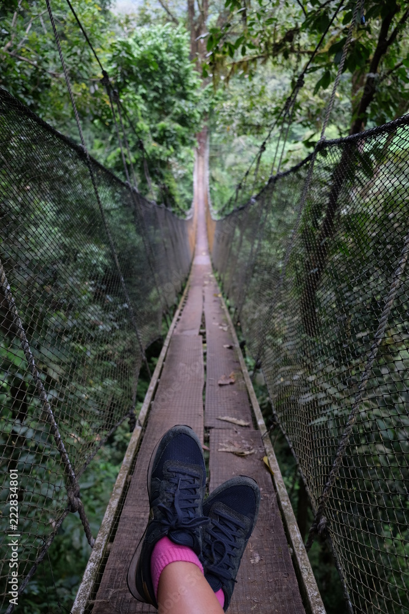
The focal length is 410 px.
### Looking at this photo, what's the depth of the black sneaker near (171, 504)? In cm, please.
It's roughly 63.1 centimetres from the lens.

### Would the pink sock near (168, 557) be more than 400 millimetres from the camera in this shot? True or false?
True

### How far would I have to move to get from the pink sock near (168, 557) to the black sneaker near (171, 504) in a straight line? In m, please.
Best guess: 0.084 metres.

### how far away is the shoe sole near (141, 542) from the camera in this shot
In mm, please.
Close to 621 millimetres.

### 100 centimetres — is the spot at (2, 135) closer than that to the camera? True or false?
True

